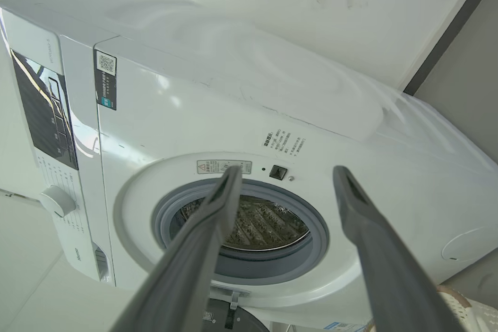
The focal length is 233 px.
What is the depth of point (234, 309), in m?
0.57
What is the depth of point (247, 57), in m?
0.40
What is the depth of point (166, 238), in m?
0.46
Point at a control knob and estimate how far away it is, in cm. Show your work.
Location: (57, 201)
Edges: (44, 189), (69, 213)
Span in the image = sqrt((69 - 44)^2 + (213 - 189)^2) = 35 px
Real span: about 5.5 cm
Depth = focal length * real span / span in the image = 233 * 5.5 / 35 = 36.6 cm
